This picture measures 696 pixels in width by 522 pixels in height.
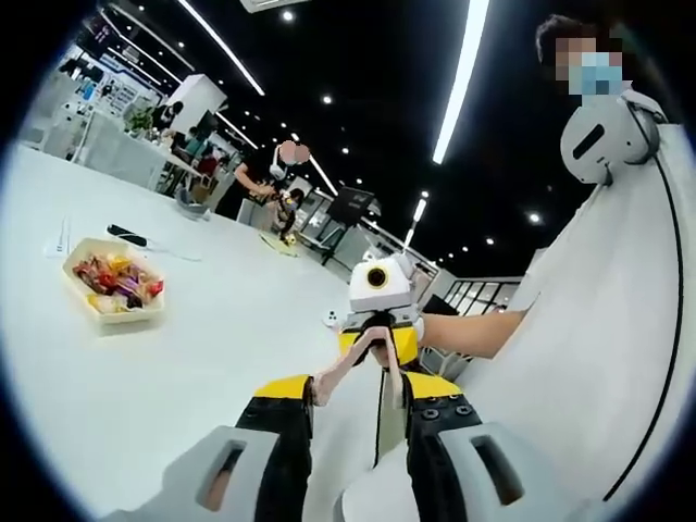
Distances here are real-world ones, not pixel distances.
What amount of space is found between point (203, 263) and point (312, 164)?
563.7 cm

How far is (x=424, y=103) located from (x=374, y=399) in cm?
312.4

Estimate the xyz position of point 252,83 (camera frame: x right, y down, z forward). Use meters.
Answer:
(-1.774, -3.258, 2.787)

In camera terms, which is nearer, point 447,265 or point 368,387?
point 368,387

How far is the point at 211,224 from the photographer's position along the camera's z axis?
3.028 feet

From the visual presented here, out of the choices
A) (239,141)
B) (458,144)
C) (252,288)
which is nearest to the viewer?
(252,288)

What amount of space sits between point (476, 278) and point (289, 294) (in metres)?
6.443

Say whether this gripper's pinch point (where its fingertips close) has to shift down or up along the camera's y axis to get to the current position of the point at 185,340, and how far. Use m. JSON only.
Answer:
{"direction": "down", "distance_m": 0.065}

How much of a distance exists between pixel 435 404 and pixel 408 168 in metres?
4.412

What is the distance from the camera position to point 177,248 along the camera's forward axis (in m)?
0.508

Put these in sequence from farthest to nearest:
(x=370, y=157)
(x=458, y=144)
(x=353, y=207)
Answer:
(x=370, y=157)
(x=458, y=144)
(x=353, y=207)

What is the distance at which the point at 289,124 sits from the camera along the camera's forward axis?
14.901 feet

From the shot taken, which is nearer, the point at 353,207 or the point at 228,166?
the point at 353,207

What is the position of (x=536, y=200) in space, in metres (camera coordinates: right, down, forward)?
(2.542, -0.935, 2.347)

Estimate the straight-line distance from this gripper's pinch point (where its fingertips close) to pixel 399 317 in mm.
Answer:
142

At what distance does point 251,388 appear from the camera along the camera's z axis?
11.71 inches

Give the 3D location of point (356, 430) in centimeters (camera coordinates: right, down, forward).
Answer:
(0.5, 29.4, 34.4)

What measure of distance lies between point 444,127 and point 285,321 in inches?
95.67

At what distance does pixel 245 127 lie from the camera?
4.554m

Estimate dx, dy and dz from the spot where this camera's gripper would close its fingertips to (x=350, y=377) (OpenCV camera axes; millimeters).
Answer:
(-4, 221, 401)

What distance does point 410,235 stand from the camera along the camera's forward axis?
6116mm

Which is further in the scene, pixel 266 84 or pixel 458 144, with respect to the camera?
pixel 266 84

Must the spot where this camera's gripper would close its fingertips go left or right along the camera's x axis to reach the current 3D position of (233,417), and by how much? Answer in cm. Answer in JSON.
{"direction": "left", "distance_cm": 15.4}

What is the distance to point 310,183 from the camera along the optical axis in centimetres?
566.8

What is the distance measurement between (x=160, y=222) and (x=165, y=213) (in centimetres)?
12.2

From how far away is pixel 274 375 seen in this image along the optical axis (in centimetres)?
36.4

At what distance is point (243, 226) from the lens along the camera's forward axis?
4.503ft
